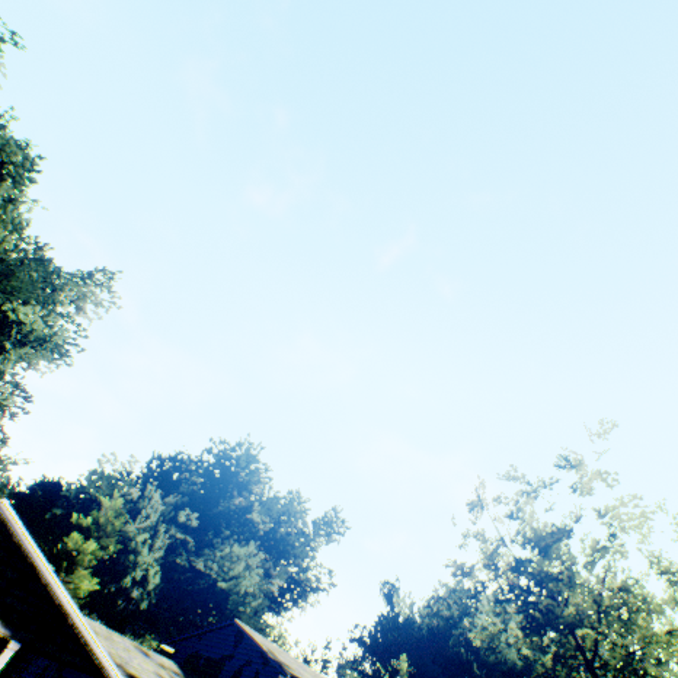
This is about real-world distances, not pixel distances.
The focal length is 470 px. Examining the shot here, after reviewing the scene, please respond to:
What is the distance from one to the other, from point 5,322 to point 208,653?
28217 millimetres

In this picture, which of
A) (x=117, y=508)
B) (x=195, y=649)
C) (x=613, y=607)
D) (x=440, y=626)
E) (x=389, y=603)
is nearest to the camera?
(x=613, y=607)

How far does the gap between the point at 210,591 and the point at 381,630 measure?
134ft

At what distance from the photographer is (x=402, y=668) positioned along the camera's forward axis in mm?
51107

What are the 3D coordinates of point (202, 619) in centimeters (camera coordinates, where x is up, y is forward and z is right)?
(-2774, 4445, -1310)

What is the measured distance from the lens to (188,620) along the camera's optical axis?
41631mm

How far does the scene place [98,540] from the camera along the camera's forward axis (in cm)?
3515

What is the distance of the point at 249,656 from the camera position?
2644cm

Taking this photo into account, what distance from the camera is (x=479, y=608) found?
66649 millimetres

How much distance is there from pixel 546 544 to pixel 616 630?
473 cm

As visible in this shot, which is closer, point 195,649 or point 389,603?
point 195,649

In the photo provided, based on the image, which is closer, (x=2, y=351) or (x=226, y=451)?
(x=2, y=351)

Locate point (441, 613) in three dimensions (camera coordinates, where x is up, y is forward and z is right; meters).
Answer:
(-45.14, 70.09, 16.94)

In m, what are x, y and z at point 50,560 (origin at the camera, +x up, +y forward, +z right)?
(-15.79, 33.29, -19.91)

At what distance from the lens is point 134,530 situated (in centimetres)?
3991

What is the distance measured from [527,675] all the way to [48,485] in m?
63.4

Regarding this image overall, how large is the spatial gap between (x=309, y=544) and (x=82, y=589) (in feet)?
80.4

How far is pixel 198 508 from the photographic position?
1815 inches

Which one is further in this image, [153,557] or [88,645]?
[153,557]

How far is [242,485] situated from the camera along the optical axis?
50514 mm

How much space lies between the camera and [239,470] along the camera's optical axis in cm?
5026

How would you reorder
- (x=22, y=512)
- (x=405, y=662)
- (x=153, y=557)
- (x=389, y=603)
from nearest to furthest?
(x=153, y=557), (x=22, y=512), (x=405, y=662), (x=389, y=603)

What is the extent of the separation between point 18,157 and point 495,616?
86131 mm
